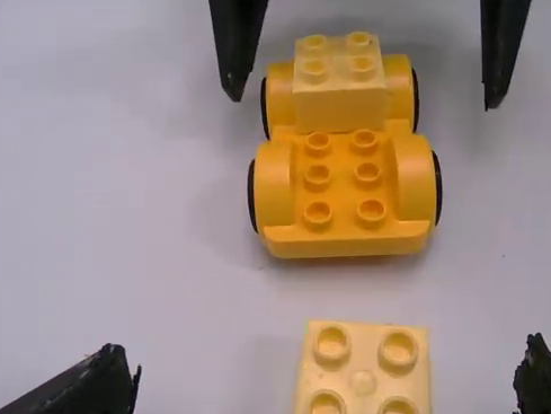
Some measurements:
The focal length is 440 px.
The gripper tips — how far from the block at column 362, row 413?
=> Approx. 0.7 inches
